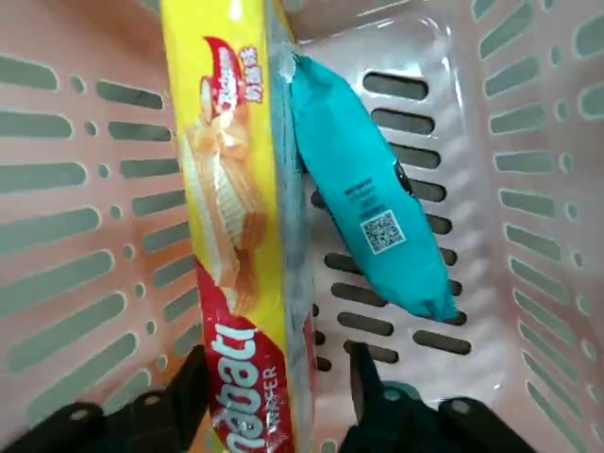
Question: How long is the small teal packet near x=373, y=212, measured along its longest visible side in cm? A rough figure will do.
Answer: 12cm

Question: When you look at this picture and think about how far things are from the camera, which would you say is nearer, the small teal packet near x=373, y=212 or the long yellow wafer packet near x=236, y=236?
Answer: the long yellow wafer packet

Question: Ignore everything else; how wide is the small teal packet near x=373, y=212 in cm? A rough figure will do.
Answer: 4cm

